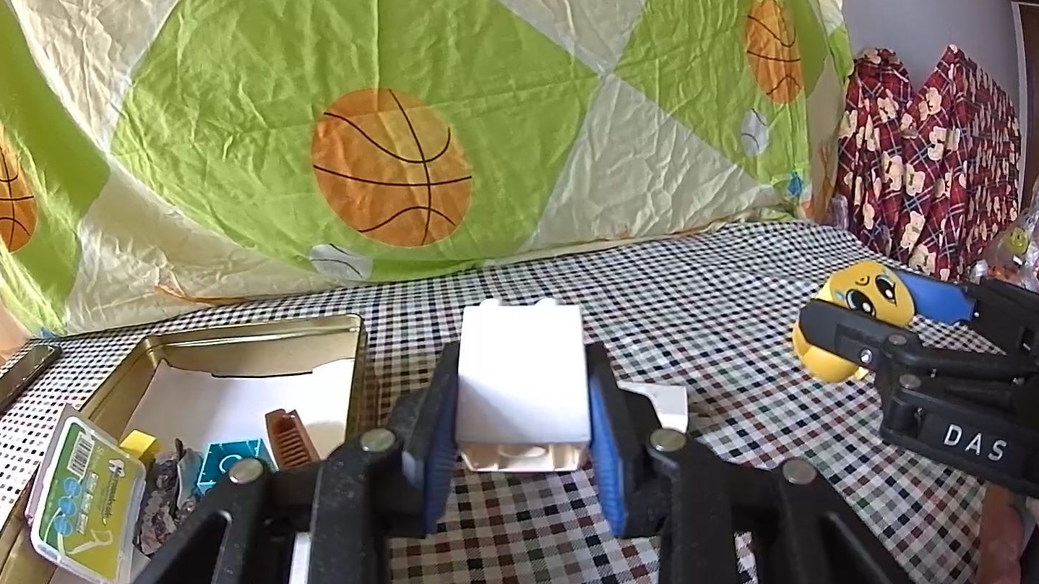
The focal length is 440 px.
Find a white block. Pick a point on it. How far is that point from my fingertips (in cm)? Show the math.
Where the fingertips would meet: at (521, 360), depth ≈ 13.1 cm
White block: at (519, 383), depth ≈ 10.1 cm
Forward = object depth − fingertip depth = 10.1 − 13.1 = -3.0 cm
Right of the fingertips ≈ 0.0 cm
Down from the fingertips ≈ -0.2 cm
Distance = √(forward² + right² + down²) = √((-3.0)² + 0.0² + (-0.2)²) = 3.0 cm
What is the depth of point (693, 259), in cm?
47.9
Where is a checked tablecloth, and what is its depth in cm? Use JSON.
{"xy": [535, 583], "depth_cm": 14.7}
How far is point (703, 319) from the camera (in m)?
0.360
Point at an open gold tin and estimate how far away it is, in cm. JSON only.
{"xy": [252, 337], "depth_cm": 28.1}
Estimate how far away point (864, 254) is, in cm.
46.5
